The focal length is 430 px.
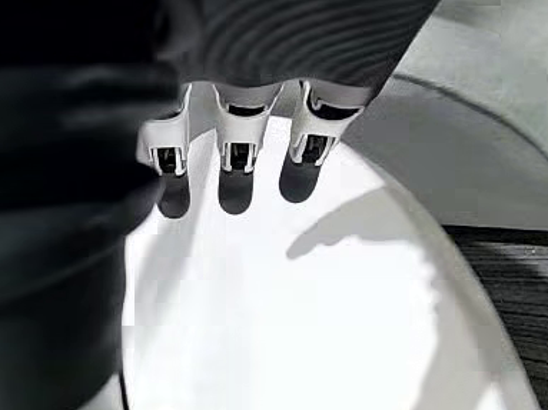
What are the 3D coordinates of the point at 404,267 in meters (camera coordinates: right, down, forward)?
(0.063, 0.031, 0.220)

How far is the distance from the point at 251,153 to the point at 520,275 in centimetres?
63.9

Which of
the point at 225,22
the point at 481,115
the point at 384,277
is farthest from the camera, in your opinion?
the point at 481,115

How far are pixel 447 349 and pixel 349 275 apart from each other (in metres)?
0.060

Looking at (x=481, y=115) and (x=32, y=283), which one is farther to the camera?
(x=481, y=115)

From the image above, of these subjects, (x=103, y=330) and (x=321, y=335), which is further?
(x=321, y=335)

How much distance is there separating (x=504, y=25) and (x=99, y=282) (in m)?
0.366

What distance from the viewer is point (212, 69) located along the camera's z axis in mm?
82

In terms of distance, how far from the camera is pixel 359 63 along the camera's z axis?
0.298 feet

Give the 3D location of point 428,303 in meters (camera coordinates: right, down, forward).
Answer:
(0.071, 0.046, 0.209)

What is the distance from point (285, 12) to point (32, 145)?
45mm

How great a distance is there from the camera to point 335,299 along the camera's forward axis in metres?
0.243

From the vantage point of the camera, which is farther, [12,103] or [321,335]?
[321,335]

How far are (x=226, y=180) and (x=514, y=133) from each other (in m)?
0.259

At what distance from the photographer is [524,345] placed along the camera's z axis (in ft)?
2.077

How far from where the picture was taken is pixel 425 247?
0.215m

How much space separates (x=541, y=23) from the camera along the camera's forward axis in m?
0.329

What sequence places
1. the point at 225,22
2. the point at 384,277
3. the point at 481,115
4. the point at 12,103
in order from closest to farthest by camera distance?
the point at 12,103
the point at 225,22
the point at 384,277
the point at 481,115

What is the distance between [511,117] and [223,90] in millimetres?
282

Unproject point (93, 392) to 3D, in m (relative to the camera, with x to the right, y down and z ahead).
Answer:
(-0.026, 0.028, 0.059)

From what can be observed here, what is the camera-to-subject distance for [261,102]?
11.6cm

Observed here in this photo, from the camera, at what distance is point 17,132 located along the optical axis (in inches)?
1.70

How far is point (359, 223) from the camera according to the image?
23.9 cm
